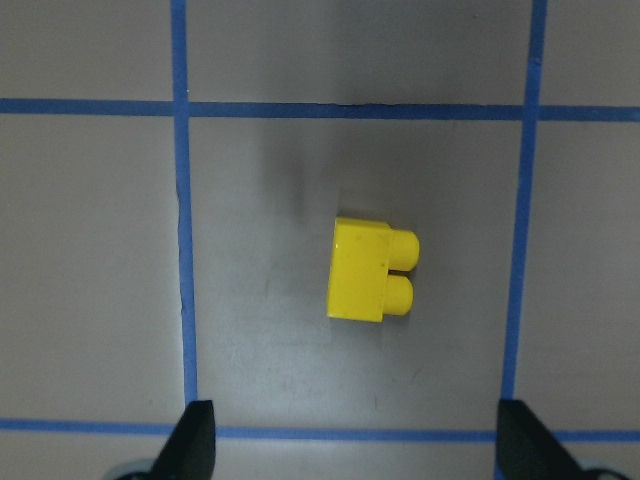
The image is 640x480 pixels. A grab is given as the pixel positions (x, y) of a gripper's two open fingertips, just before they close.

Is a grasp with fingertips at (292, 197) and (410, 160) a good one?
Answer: No

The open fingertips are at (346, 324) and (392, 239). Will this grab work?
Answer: No

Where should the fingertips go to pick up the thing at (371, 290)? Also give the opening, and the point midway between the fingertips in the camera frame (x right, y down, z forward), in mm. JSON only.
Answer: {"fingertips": [[314, 260], [426, 271]], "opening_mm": 80, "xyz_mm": [34, 17, 331]}

